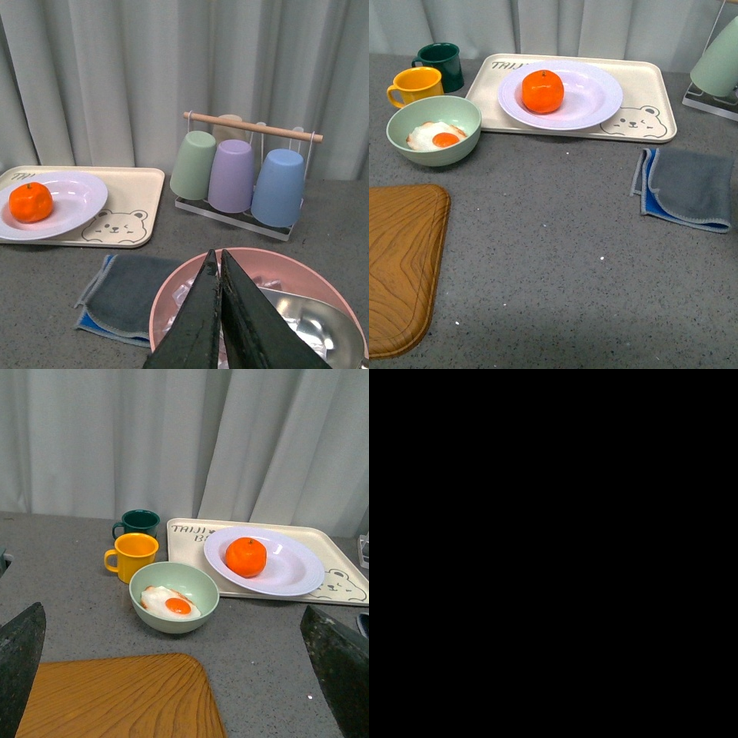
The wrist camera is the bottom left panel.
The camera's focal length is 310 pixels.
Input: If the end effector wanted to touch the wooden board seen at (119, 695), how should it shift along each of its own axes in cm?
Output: 3.7 centimetres to the left, 25.2 centimetres down and 15.2 centimetres forward in the gripper frame.
